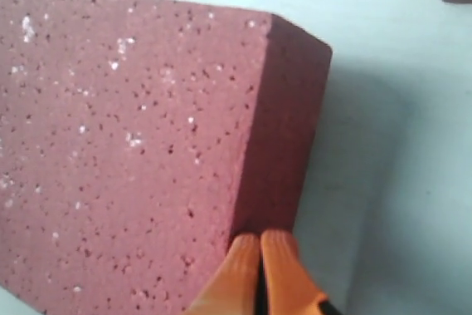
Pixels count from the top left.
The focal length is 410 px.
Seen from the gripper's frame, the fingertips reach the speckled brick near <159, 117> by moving 31 mm left, 38 mm up and 21 mm forward.
